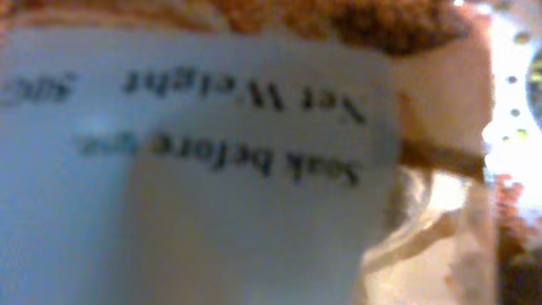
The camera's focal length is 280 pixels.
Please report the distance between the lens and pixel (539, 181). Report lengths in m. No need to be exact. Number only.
0.21
